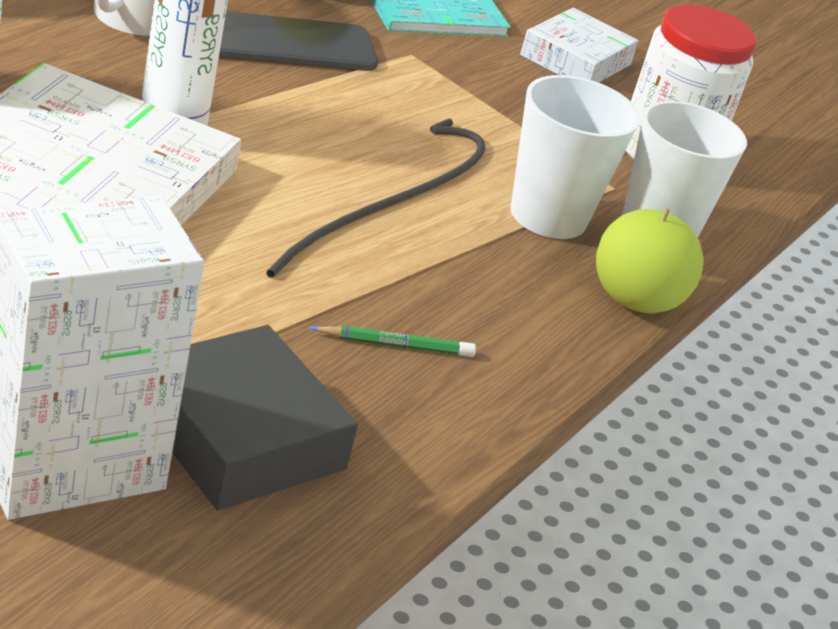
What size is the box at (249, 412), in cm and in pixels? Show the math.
Real size ~ 9.7 cm
Endpoints: (174, 436), (325, 388)
Apparent size = sqrt((325 - 174)**2 + (436 - 388)**2) = 158 px
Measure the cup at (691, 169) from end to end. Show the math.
Real size ~ 7.1 cm
Endpoints: (636, 152), (727, 180)
Apparent size = sqrt((727 - 636)**2 + (180 - 152)**2) = 95 px
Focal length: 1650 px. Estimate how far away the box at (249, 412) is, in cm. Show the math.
Depth = focal length * real size / apparent size = 1650 * 9.7 / 158 = 101.3 cm
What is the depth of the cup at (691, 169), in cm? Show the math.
Depth = focal length * real size / apparent size = 1650 * 7.1 / 95 = 123.3 cm
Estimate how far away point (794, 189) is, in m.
1.43
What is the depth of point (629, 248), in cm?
118.6
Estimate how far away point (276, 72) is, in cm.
140.1
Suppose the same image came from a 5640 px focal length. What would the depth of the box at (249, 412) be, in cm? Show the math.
Depth = focal length * real size / apparent size = 5640 * 9.7 / 158 = 346.3 cm
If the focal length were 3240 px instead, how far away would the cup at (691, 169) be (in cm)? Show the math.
Depth = focal length * real size / apparent size = 3240 * 7.1 / 95 = 242.1 cm
